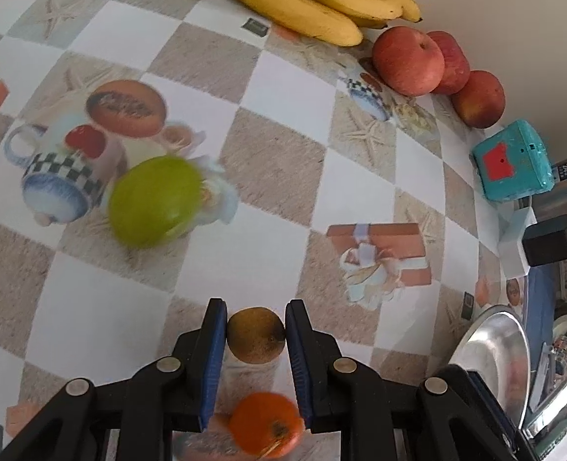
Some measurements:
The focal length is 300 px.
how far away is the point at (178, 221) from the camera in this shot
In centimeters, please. 12.8 centimeters
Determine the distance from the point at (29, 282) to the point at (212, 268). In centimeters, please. 9.9 centimeters
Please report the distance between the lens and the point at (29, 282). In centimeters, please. 11.0 centimeters
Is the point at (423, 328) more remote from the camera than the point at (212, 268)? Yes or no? Yes
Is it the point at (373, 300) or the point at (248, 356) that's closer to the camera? The point at (248, 356)
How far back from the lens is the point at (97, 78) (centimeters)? 14.6 centimeters
